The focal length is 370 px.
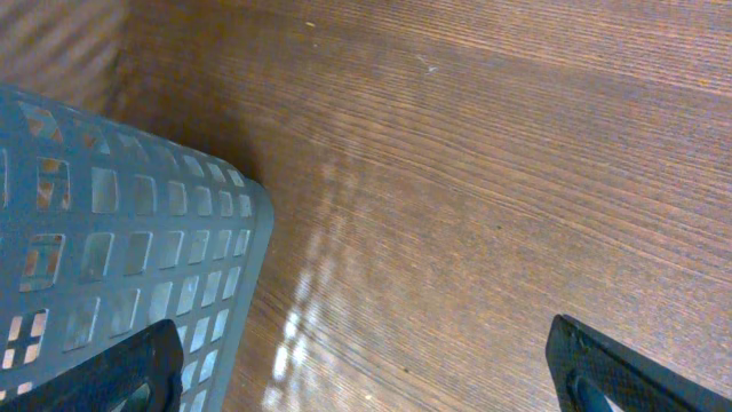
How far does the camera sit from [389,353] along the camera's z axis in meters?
0.29

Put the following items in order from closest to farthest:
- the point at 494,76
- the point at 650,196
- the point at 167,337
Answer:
the point at 167,337, the point at 650,196, the point at 494,76

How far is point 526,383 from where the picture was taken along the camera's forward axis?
253 mm

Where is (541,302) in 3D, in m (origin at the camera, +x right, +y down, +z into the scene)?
(0.119, 0.065, 0.252)

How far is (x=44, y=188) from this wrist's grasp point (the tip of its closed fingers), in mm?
153

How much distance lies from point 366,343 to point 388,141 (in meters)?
0.17

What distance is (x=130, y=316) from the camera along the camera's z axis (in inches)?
8.27

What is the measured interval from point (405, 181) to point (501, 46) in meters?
0.12

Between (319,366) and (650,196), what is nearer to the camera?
(650,196)

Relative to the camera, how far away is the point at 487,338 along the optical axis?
26.5 centimetres

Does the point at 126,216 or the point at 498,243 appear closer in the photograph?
the point at 126,216

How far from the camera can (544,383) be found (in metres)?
0.25

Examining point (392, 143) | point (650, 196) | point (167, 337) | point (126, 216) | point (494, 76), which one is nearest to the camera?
point (167, 337)

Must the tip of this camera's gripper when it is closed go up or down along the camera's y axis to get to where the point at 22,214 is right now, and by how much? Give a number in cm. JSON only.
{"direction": "up", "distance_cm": 3.1}

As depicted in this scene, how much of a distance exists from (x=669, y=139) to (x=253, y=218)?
30.1 cm

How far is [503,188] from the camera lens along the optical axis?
26.7 centimetres

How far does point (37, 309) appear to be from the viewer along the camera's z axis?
161 mm

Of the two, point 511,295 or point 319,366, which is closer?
point 511,295

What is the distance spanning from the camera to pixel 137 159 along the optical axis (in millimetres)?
203

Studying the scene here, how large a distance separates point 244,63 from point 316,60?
0.286 ft

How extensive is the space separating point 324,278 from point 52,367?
18.7cm

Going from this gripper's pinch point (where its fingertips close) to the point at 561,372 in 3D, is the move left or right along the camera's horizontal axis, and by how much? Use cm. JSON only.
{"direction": "right", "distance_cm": 4.8}

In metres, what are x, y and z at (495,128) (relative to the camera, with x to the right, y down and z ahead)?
(0.094, -0.057, 0.271)

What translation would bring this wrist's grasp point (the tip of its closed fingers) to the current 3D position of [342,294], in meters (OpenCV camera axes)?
(-0.020, 0.040, 0.220)

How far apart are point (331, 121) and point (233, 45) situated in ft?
0.50

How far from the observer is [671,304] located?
22.2 centimetres

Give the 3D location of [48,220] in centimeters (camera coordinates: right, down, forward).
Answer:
(-13.6, 0.6, 15.7)
